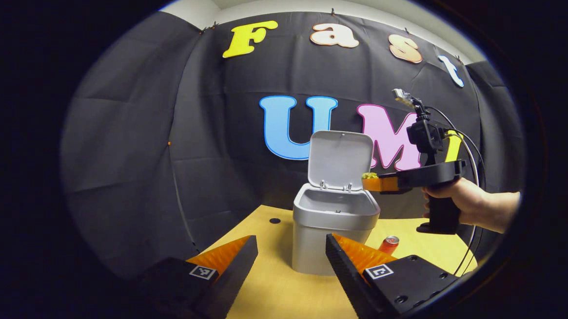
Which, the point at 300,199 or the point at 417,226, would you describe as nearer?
the point at 300,199

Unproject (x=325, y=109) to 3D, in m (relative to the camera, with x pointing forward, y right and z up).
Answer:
(0.596, 0.168, 0.236)

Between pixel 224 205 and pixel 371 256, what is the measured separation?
914 millimetres

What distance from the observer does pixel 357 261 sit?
0.08m

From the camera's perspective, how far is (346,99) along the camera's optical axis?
563mm

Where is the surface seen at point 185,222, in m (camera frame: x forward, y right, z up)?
(0.677, -0.562, -0.393)

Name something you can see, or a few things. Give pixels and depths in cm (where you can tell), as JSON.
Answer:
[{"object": "yellow desktop", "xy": [283, 295]}, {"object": "garbage bin", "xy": [331, 228], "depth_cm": 30.2}, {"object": "pop can", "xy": [389, 244], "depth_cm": 36.0}]

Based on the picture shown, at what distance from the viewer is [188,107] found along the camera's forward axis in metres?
0.64

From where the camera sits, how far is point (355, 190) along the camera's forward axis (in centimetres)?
45.6

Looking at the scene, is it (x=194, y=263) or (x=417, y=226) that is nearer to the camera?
(x=194, y=263)

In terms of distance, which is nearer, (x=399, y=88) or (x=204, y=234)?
(x=399, y=88)

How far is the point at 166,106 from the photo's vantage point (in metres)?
0.53

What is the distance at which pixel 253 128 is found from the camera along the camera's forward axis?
705 mm

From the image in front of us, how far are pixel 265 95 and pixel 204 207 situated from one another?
745mm

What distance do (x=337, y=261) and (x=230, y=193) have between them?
2.766 feet

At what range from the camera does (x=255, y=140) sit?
0.72 meters

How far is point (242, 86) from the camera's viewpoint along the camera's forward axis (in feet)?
2.14

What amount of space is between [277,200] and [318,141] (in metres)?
0.50
